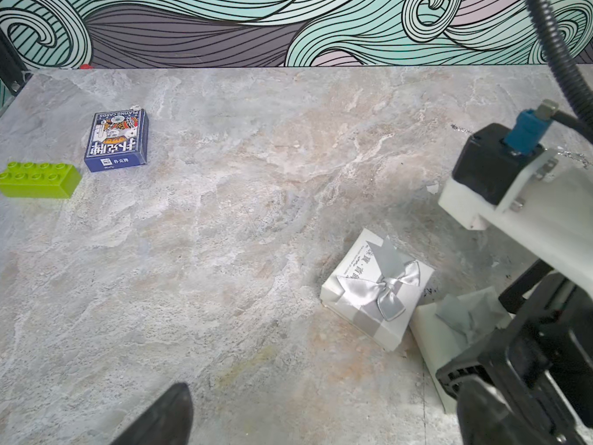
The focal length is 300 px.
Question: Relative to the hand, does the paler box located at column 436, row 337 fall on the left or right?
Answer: right

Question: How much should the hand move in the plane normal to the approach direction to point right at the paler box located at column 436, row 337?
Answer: right 9.0 cm; down 9.5 cm

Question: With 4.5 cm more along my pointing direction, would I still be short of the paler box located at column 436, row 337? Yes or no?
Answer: yes

